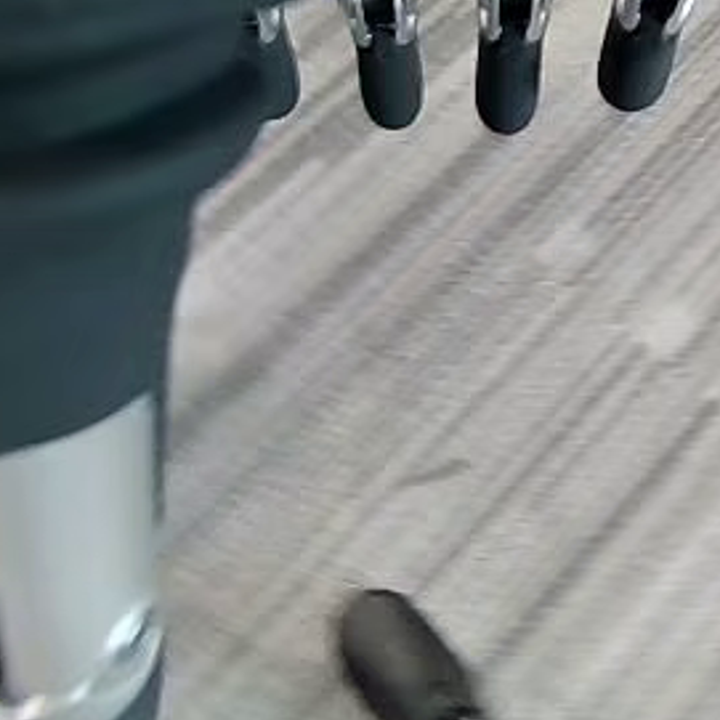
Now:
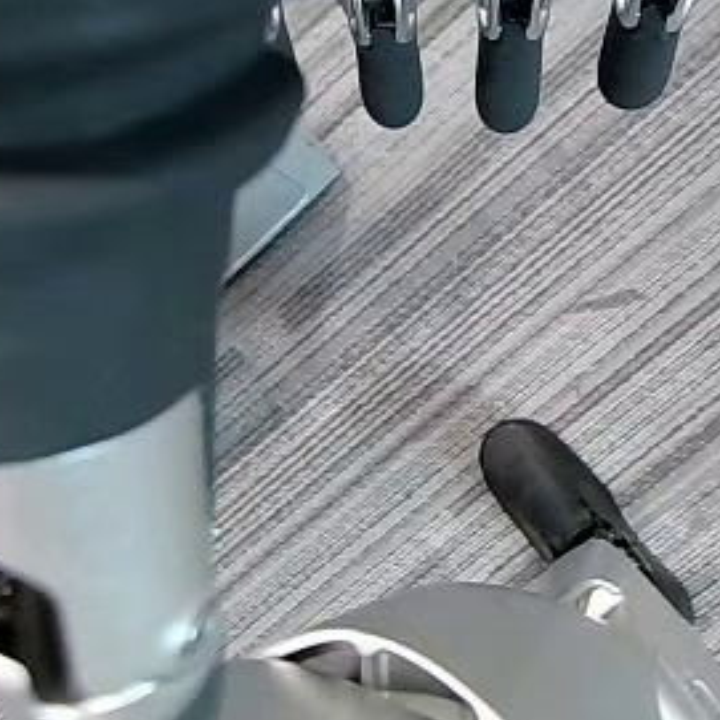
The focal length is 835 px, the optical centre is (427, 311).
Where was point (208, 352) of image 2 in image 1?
on the gripper
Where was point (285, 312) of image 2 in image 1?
hidden
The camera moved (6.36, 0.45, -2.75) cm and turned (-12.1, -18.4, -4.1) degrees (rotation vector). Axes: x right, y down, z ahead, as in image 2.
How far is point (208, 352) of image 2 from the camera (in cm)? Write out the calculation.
Match in image 1: it moves with the camera, so can't triangulate
Depth ≈ 7.8 cm
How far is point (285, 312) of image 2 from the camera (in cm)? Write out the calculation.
Match in image 1: hidden, so can't triangulate
Depth ≈ 69.2 cm
